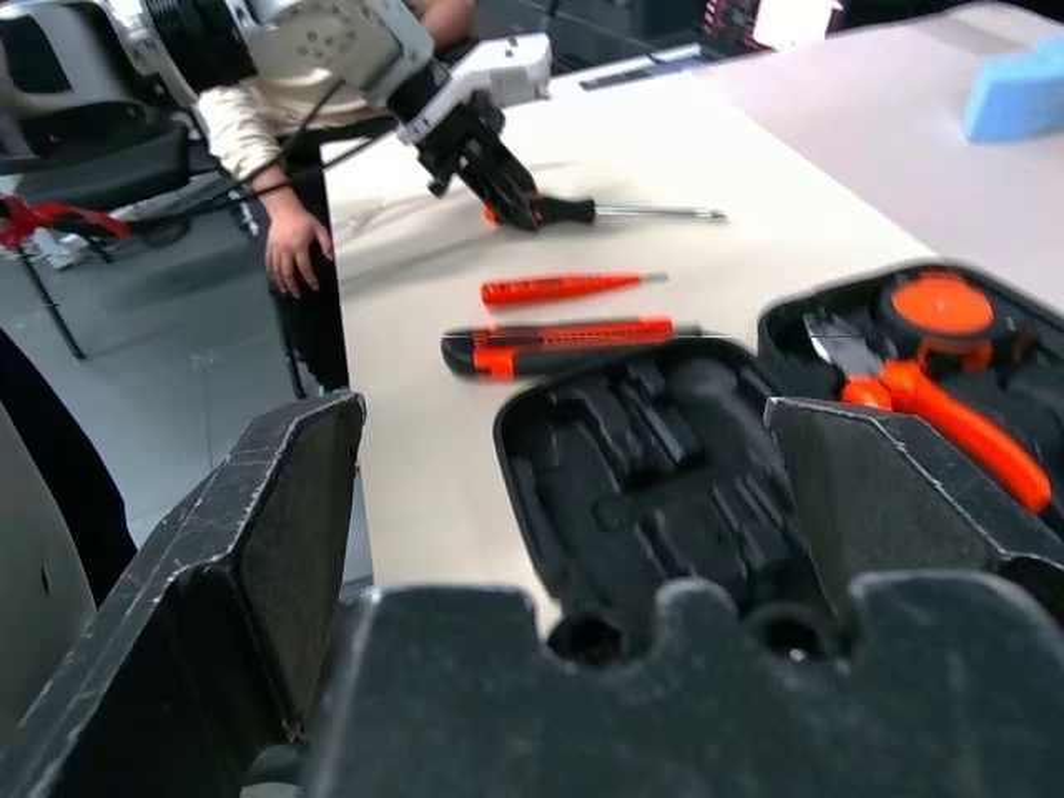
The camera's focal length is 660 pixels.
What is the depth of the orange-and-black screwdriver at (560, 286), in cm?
42.1
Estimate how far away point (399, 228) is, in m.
0.510
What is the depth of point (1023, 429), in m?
0.274
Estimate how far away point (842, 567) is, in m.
0.082
